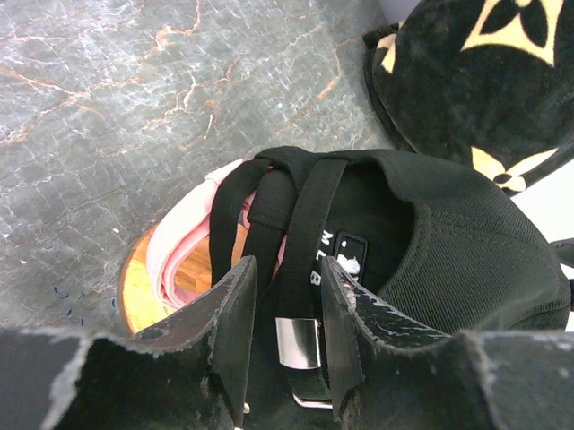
camera-to-surface at (320, 317) distance = 14.7 cm
depth at the surface at (487, 77) = 46.0 cm
the surface at (9, 213) camera depth = 27.6 cm
range the surface at (73, 170) to the surface at (320, 317) = 27.5 cm
measured distance the surface at (546, 296) to the surface at (9, 213) = 36.5 cm
the surface at (546, 296) camera range = 16.1 cm
the surface at (193, 126) depth estimate = 39.0 cm
the surface at (193, 126) / the surface at (123, 28) distance = 11.9 cm
